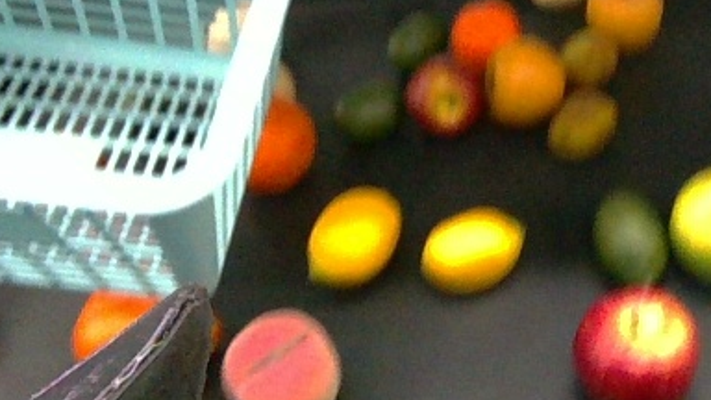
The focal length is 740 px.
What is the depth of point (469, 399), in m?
0.528
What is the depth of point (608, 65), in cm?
79.2
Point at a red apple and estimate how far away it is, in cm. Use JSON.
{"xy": [636, 345], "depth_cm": 47.2}
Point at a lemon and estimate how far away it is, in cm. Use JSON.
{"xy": [356, 228], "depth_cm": 60.5}
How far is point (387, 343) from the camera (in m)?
0.574
